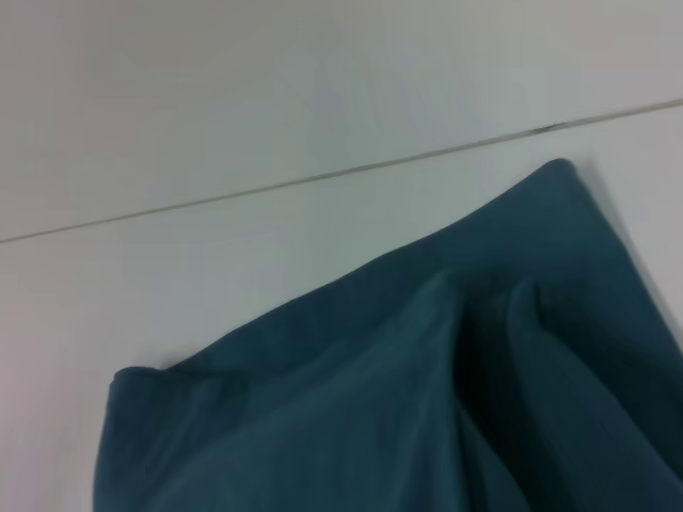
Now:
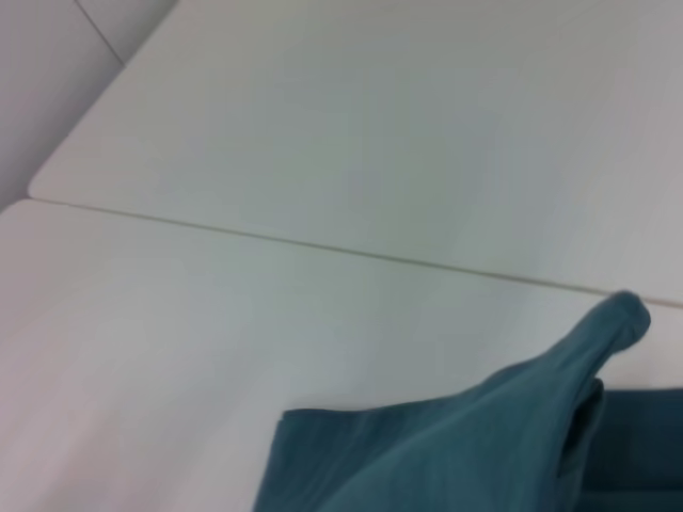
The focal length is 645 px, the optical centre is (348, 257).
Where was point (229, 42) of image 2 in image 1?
[24, 47]
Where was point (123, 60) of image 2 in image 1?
out of view
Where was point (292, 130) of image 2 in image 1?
[93, 115]
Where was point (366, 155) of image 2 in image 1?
[160, 116]
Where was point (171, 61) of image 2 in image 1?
out of view
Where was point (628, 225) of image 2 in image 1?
[384, 104]
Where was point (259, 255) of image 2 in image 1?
[86, 248]
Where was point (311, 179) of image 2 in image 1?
[117, 157]
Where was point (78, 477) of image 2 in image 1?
out of view
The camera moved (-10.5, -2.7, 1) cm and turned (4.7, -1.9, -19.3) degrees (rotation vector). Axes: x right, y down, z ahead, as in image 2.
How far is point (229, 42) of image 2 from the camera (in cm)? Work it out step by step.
In image 1: (24, 47)
Lens distortion: small
Corrected for the turn = (24, 47) rotated by (-4.7, 1.9, 19.3) degrees = (133, 19)
Disparity in x = 133 - 229 = -96 px
Pixels from centre = 133 - 348 = -215 px
Depth = (focal length · move right - pixels from centre · move ahead) / disparity = (645 · (-10.5) - (-215) · 1) / (-96) = (-6772.5 - (-215)) / (-96) = -6557.5 / (-96) = 68.3 cm
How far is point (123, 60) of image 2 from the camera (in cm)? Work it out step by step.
In image 1: out of view, so can't triangulate
Estimated depth ≈ 79.8 cm
